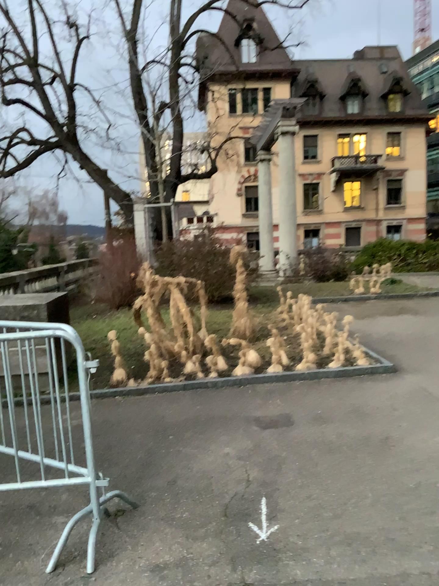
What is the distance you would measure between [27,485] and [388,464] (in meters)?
2.17

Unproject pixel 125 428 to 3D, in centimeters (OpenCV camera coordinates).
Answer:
(-78, 119, 410)

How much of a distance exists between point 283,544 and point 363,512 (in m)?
0.50

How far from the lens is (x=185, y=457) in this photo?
3.46 metres

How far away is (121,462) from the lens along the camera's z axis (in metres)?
3.43

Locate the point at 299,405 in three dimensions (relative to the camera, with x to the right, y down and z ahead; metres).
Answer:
(0.74, 1.09, 4.46)

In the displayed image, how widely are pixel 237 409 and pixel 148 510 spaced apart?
68.8 inches

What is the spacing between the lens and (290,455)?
339 cm

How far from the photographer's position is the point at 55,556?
7.89 feet

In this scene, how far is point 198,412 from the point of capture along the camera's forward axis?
4.41m

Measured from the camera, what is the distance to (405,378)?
16.4 ft

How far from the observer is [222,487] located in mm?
3006

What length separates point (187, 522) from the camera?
2660mm

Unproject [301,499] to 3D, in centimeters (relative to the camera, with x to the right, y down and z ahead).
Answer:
(48, 122, 280)

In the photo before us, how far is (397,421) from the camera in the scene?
3.83m
